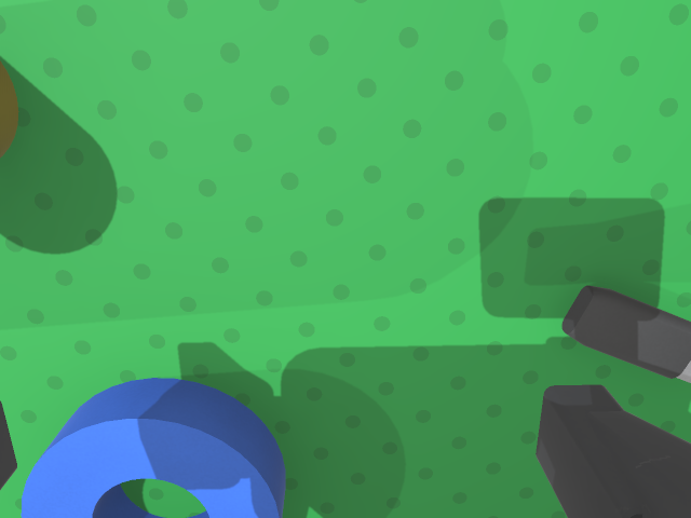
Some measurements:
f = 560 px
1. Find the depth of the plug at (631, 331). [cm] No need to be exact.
15 centimeters
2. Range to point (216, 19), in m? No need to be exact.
0.13 meters
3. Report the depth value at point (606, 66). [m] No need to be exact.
0.13 meters
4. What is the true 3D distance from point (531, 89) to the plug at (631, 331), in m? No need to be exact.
0.07 meters
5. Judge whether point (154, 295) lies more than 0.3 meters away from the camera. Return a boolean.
false
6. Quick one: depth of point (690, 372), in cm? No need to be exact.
15 centimeters
